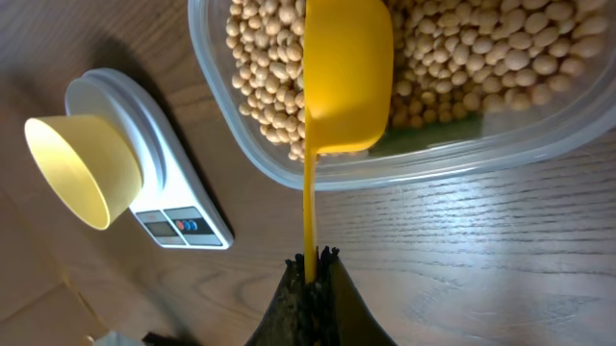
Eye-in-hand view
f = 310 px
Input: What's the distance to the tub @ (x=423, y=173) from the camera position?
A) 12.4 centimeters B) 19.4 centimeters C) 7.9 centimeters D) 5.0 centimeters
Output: A)
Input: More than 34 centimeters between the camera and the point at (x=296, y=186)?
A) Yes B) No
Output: B)
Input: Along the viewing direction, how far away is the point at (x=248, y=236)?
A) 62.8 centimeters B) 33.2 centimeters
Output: B)
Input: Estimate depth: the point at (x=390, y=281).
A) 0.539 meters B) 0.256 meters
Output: B)
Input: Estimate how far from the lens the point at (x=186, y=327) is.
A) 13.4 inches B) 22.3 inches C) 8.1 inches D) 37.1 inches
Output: B)
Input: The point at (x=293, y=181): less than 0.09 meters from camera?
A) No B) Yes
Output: A)
